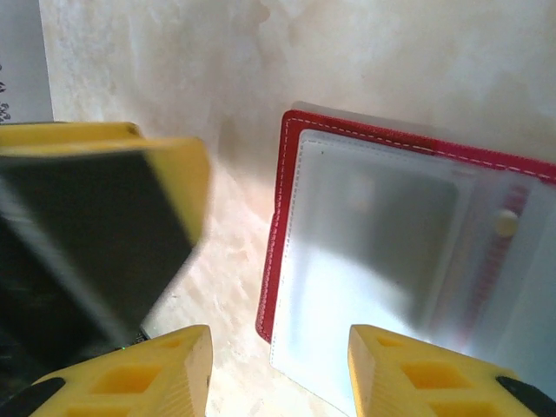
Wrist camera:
Q: Camera distance of the spot at pixel [409, 205]? Tell me briefly.
A: From the lens, the spot at pixel [409, 205] is about 0.104 meters away.
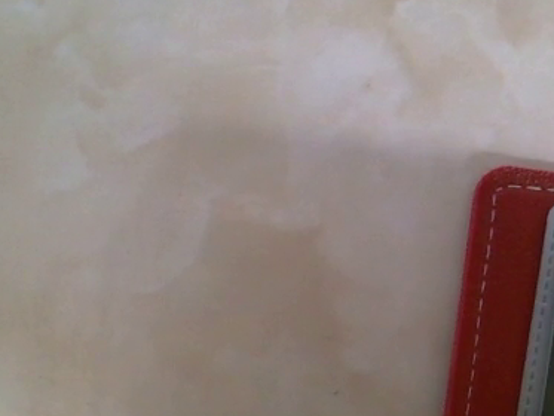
Q: Camera distance of the spot at pixel [375, 11]? Tell me briefly.
A: From the lens, the spot at pixel [375, 11] is about 0.101 meters away.
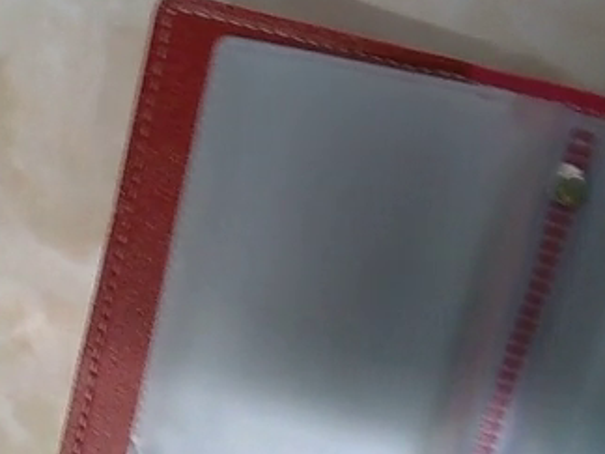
Q: Camera distance of the spot at pixel [152, 139]? Tell me briefly.
A: From the lens, the spot at pixel [152, 139] is about 0.137 meters away.
